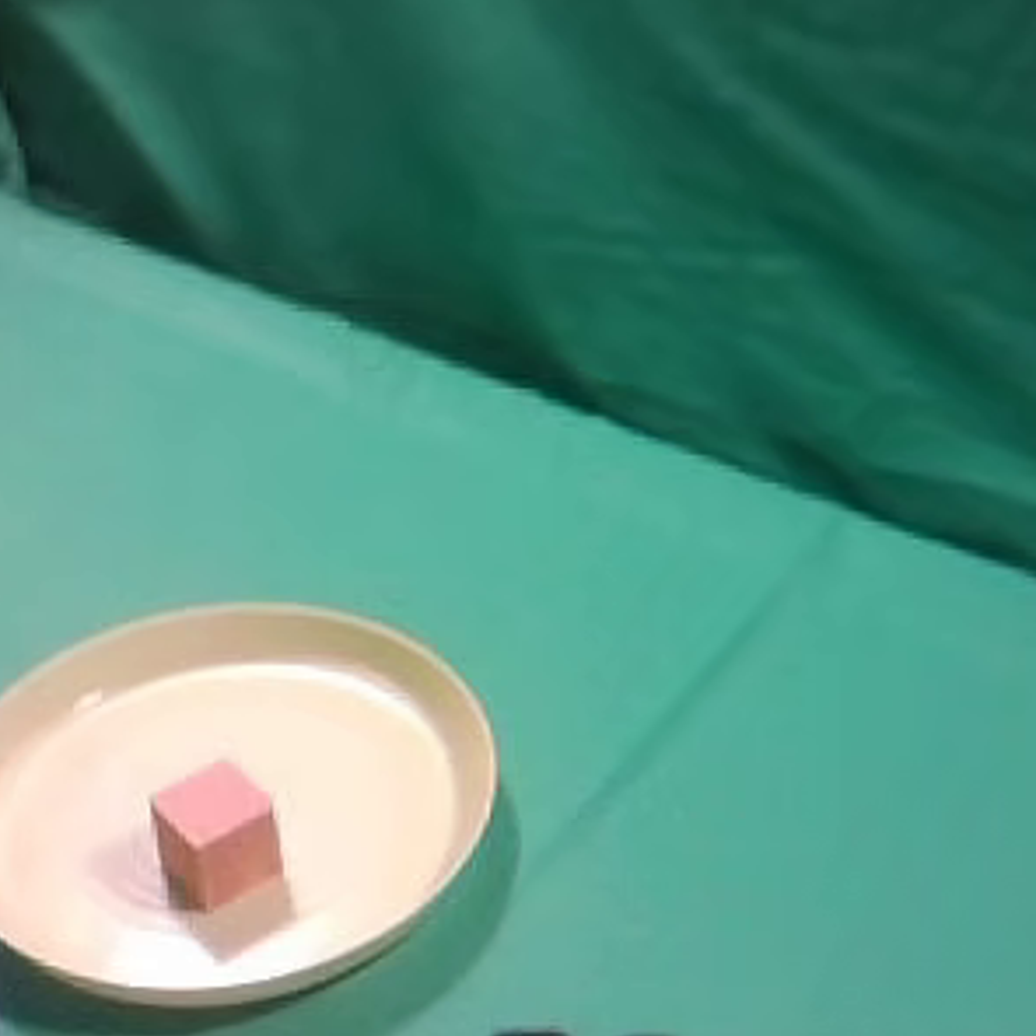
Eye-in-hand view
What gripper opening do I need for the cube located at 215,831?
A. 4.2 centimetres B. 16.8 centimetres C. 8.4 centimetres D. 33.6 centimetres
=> A. 4.2 centimetres
